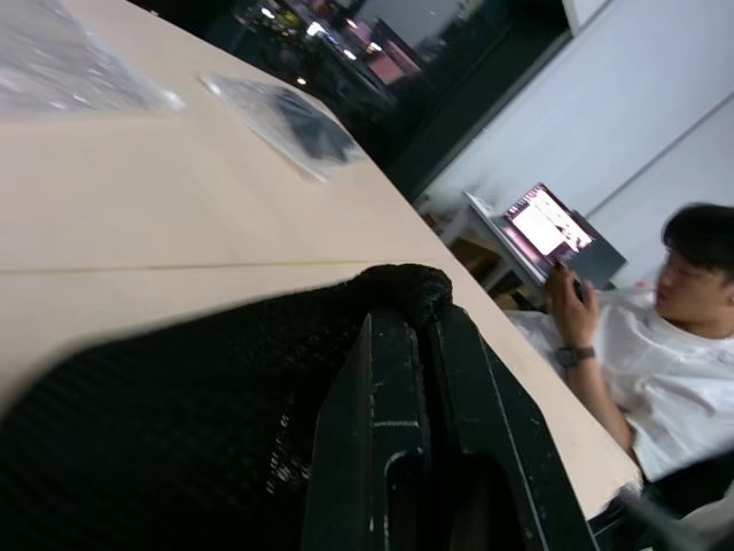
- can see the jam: no
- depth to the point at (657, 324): 960 millimetres
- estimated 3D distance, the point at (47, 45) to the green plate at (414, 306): not in this picture
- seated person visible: yes
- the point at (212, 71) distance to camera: 546 millimetres
